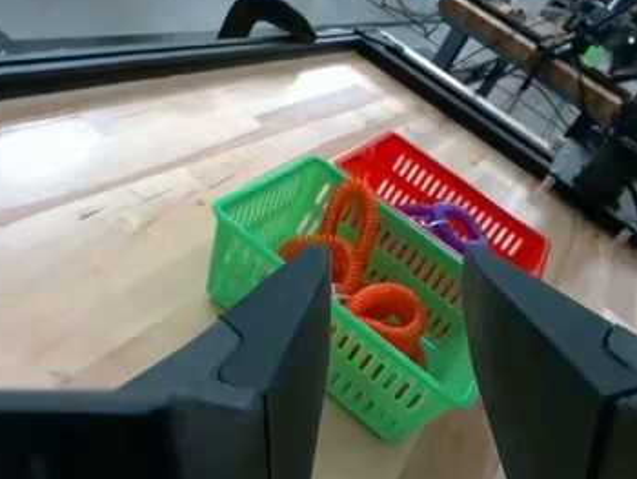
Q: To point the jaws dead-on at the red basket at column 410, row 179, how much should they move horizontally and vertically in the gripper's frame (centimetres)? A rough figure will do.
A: right by 3 cm / down by 11 cm
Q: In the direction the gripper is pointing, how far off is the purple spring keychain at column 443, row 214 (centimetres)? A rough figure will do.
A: 28 cm
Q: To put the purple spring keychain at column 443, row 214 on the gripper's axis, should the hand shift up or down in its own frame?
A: down
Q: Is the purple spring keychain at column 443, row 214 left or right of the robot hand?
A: right
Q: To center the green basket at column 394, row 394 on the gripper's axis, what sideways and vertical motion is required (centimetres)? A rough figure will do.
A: right by 1 cm / down by 13 cm
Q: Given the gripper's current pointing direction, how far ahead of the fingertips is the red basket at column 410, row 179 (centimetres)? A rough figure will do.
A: 34 cm
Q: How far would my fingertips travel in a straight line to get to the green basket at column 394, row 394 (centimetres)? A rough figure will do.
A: 18 cm
